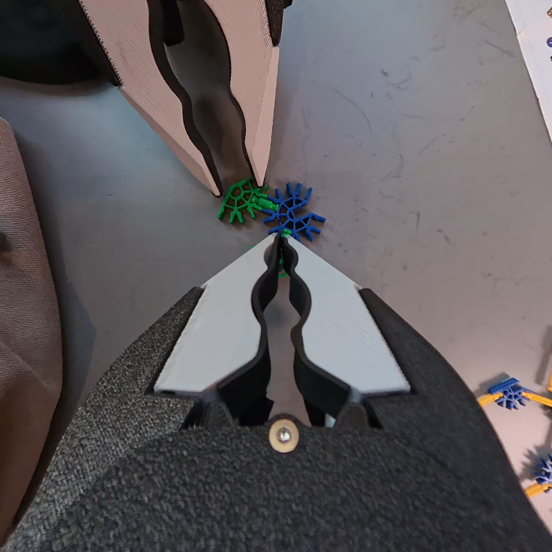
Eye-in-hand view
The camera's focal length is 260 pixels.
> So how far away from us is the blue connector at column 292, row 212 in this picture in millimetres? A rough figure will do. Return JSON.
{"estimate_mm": 159}
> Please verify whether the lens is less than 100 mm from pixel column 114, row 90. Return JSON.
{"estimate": false}
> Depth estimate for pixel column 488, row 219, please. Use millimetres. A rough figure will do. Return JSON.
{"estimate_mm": 157}
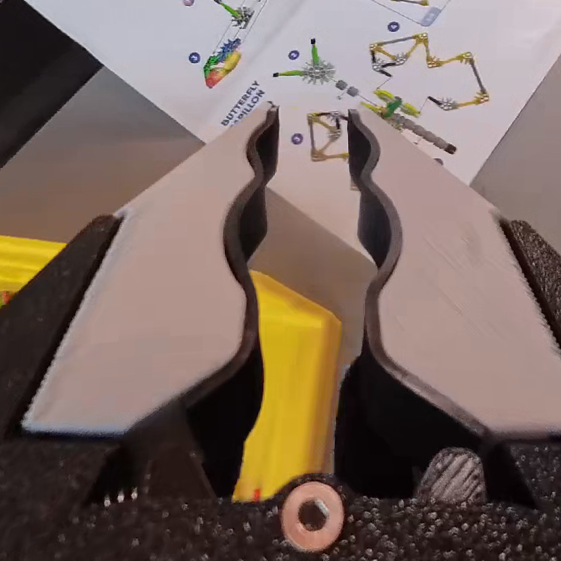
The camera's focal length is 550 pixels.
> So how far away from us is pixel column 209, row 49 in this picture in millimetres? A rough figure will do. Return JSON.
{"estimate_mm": 307}
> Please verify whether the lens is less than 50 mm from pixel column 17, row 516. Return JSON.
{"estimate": false}
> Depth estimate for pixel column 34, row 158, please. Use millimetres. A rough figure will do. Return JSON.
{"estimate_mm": 343}
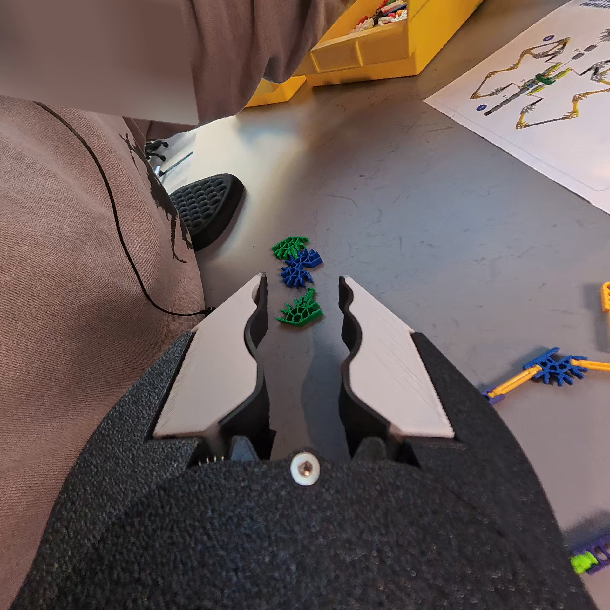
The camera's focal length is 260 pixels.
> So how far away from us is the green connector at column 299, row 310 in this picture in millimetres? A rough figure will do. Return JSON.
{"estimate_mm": 200}
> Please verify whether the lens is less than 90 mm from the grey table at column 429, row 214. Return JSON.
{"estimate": false}
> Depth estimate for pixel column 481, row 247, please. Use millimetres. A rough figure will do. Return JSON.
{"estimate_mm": 160}
